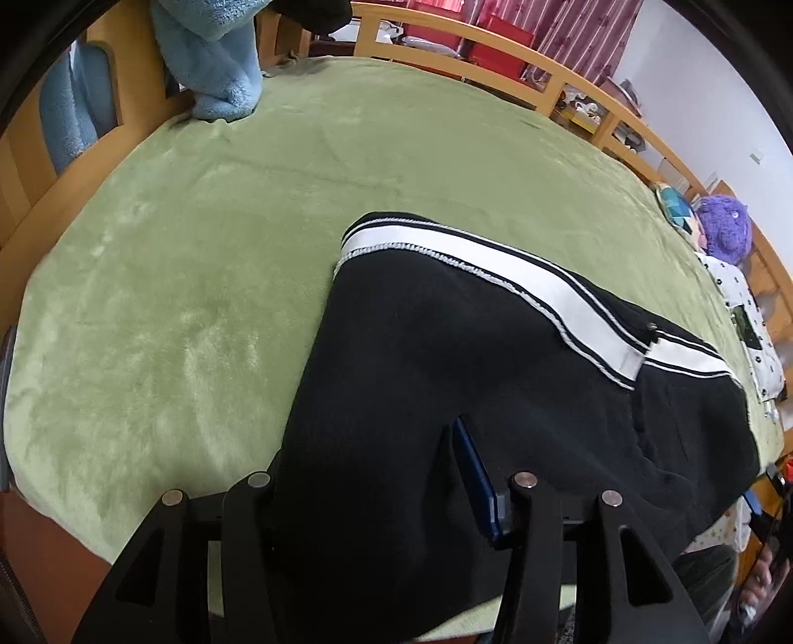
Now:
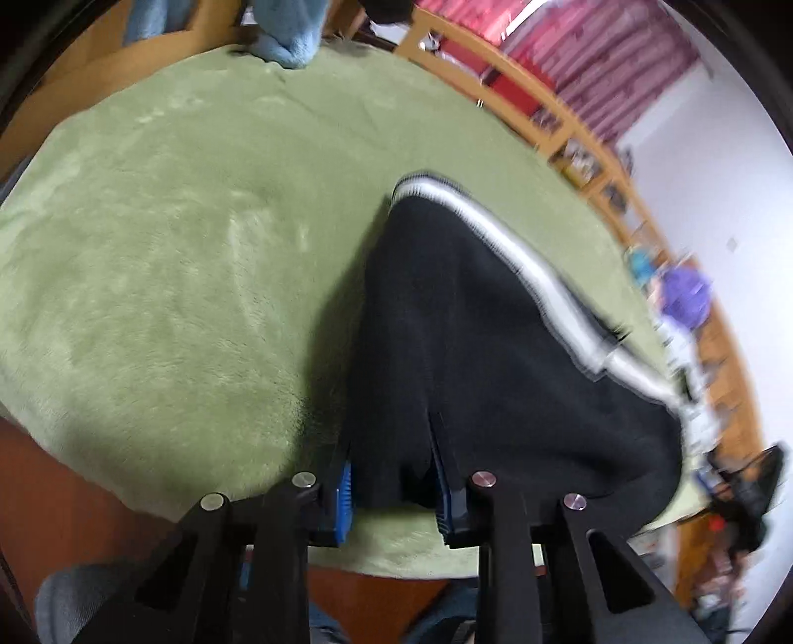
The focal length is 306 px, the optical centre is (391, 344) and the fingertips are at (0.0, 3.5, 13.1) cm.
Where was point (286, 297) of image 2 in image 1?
[242, 428]
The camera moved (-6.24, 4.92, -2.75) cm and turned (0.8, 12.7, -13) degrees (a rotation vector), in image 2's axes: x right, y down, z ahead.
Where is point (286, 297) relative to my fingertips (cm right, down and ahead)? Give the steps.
Same point in image 1: (242, 428)
Lens distortion: too large to triangulate
Depth by eye ≈ 15.1 cm
Right of the camera ≈ -5.5 cm
Down from the camera ≈ -2.4 cm
From the fingertips = (right, down, depth) − fingertips = (-5.5, -2.4, 15.1) − (0.0, 3.5, 13.1) = (-5.5, -5.9, 2.0) cm
Between the fingers? no
